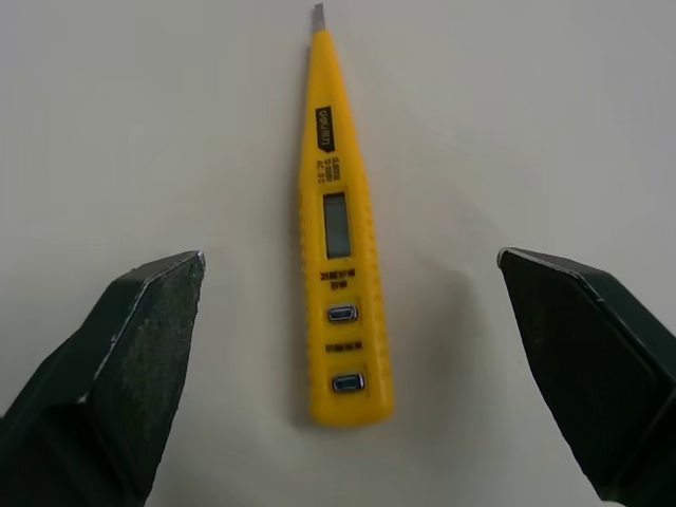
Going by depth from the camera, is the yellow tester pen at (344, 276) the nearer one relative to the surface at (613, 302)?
nope

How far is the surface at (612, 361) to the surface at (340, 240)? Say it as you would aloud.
two inches

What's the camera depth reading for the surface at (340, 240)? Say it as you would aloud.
four inches

